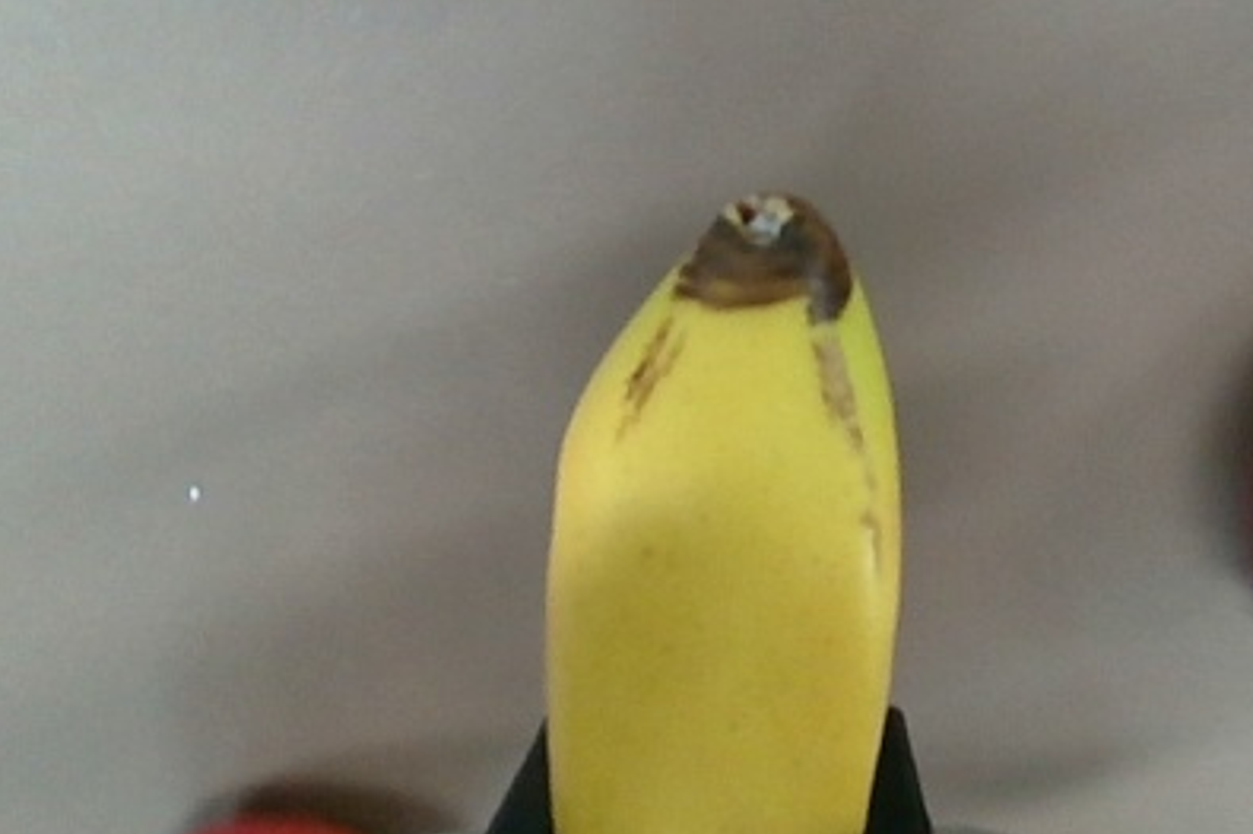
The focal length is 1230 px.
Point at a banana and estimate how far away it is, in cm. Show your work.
Pixel: (724, 493)
Opposite edges: (550, 627), (892, 627)
Apparent span = 892 - 550 = 342 px
True span: about 3.5 cm
Distance from the camera = focal length * true span / apparent span = 1230 * 3.5 / 342 = 12.6 cm
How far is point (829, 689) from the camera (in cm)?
12.0
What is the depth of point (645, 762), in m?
0.122
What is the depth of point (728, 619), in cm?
11.8
